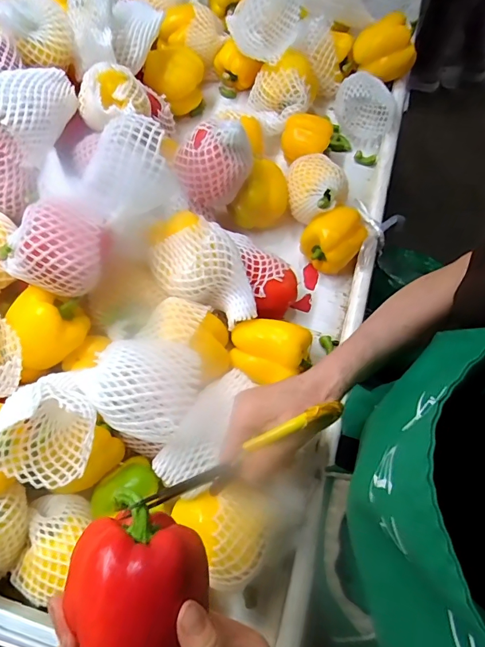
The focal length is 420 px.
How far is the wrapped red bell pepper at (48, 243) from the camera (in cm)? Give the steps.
Edge pixels: (3, 260), (103, 260)
True span ~ 10.4 cm
Apparent span = 103 - 3 = 100 px
Distance = focal length * true span / apparent span = 420 * 10.4 / 100 = 43.7 cm
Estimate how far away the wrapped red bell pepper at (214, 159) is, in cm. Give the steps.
Edge pixels: (214, 120), (215, 210)
True span ~ 11.7 cm
Apparent span = sqrt((215 - 214)**2 + (210 - 120)**2) = 90 px
Distance = focal length * true span / apparent span = 420 * 11.7 / 90 = 54.6 cm
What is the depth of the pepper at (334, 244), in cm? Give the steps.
Edge pixels: (359, 212), (310, 262)
True span ~ 9.9 cm
Apparent span = sqrt((359 - 310)**2 + (262 - 212)**2) = 70 px
Distance = focal length * true span / apparent span = 420 * 9.9 / 70 = 59.4 cm
